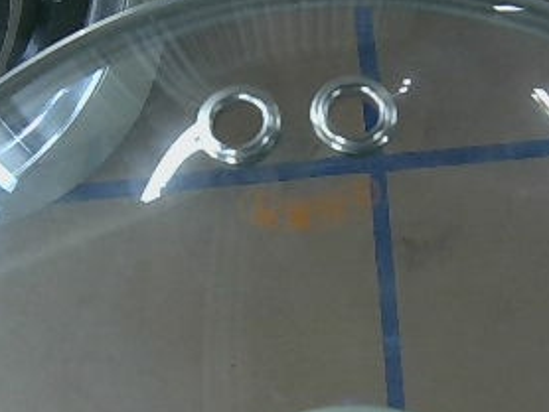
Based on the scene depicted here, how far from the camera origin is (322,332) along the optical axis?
1.562ft

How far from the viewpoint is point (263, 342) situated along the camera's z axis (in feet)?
1.388

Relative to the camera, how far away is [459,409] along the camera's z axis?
50.6 centimetres

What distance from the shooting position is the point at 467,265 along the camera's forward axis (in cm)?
50.7

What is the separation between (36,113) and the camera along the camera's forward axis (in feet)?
0.664

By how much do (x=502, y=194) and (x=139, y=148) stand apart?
31.9 centimetres

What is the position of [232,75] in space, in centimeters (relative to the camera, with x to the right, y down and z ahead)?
(-1.0, -3.0, 21.3)

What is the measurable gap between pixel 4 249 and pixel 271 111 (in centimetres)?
7.2

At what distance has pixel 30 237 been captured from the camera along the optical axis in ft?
0.727

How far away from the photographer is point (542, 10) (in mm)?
192

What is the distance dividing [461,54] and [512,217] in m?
0.310

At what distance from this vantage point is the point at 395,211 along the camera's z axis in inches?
20.40

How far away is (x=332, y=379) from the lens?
0.475m

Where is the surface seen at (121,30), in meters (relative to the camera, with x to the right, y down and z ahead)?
(-0.033, -0.038, 0.197)

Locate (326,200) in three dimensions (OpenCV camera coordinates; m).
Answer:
(0.028, -0.003, 0.493)
